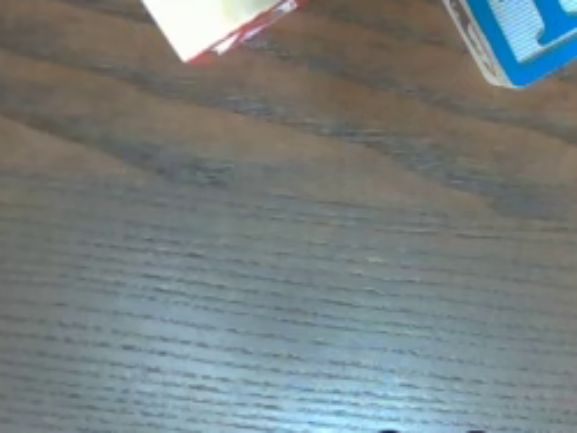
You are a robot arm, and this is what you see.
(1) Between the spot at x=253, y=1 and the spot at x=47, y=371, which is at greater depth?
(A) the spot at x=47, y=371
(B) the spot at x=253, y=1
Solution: (A)
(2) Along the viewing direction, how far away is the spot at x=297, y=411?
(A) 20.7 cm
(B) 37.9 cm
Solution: (A)
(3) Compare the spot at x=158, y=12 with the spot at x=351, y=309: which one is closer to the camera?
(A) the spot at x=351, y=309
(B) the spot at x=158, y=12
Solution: (B)
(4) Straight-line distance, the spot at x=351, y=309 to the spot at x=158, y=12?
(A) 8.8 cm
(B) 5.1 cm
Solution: (A)
